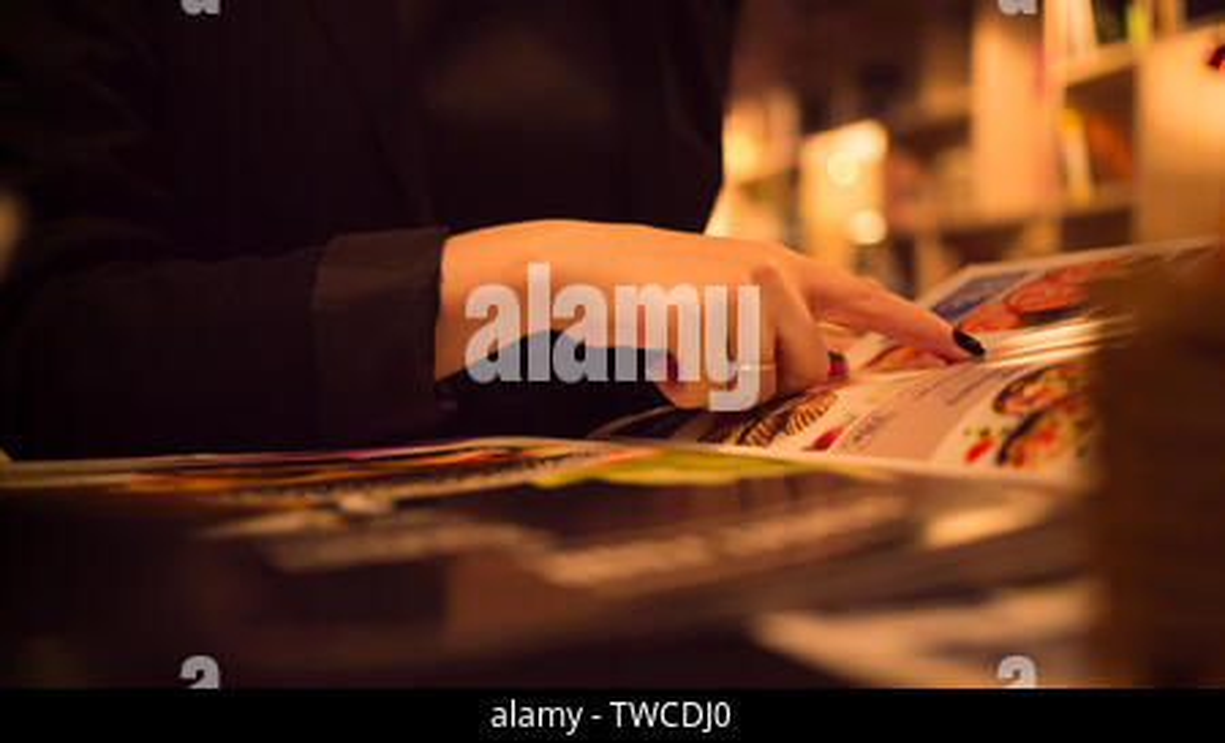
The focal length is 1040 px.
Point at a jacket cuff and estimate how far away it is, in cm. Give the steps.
Location: (377, 336)
Endpoints: (371, 444), (385, 232)
Size in the image = √((385 − 371)² + (444 − 232)²) = 212 px
Real size ≈ 7.7 cm
Distance = focal length × real size ÷ size in the image = 1040 × 7.7 ÷ 212 = 37.8 cm
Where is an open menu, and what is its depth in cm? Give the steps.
Location: (956, 398)
Endpoints: (597, 436), (1212, 251)
Size in the image = √((1212 − 597)² + (436 − 251)²) = 642 px
Real size ≈ 21.7 cm
Distance = focal length × real size ÷ size in the image = 1040 × 21.7 ÷ 642 = 35.2 cm
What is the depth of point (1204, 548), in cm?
18.6
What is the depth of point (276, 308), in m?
0.378
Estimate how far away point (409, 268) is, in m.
0.378
